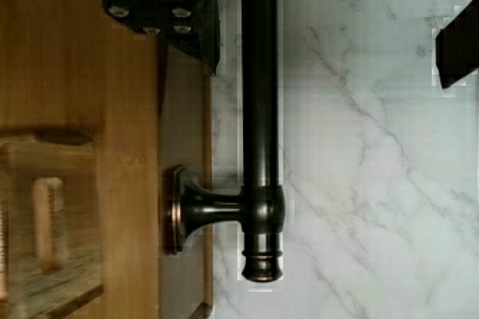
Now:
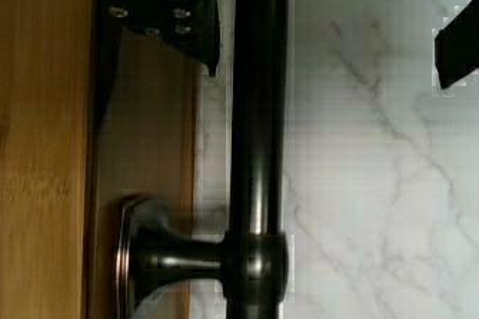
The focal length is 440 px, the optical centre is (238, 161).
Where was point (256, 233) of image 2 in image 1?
[262, 185]
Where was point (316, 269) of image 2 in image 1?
[306, 217]
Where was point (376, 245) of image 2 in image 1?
[349, 196]
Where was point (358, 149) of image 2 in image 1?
[333, 125]
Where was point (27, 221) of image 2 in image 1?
[120, 181]
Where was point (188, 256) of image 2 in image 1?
[217, 205]
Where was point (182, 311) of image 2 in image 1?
[207, 253]
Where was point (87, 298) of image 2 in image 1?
[161, 229]
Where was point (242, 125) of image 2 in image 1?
[250, 112]
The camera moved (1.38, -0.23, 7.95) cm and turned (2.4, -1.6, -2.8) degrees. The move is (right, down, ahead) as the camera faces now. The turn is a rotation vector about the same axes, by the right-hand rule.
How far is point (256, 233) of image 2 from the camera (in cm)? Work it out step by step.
In image 1: (262, 185)
Lens distortion: small
Corrected for the turn = (262, 185) rotated by (-2.4, 1.6, 2.8) degrees = (273, 205)
Disparity in y = 205 − 233 = -28 px
Pixels from centre = 205 − 161 = 44 px
Depth = (focal length × move down − pixels from centre × move ahead) / disparity = (440 × (-0.23) − 44 × 7.95) / (-28) = (-101.2 − 349.8) / (-28) = -451 / (-28) = 16.1 cm
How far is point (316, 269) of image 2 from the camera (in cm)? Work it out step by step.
In image 1: (306, 217)
Lens distortion: small
Corrected for the turn = (306, 217) rotated by (-2.4, 1.6, 2.8) degrees = (316, 240)
Disparity in y = 240 − 269 = -29 px
Pixels from centre = 240 − 161 = 79 px
Depth = (focal length × move down − pixels from centre × move ahead) / disparity = (440 × (-0.23) − 79 × 7.95) / (-29) = (-101.2 − 628.05) / (-29) = -729.25 / (-29) = 25.1 cm
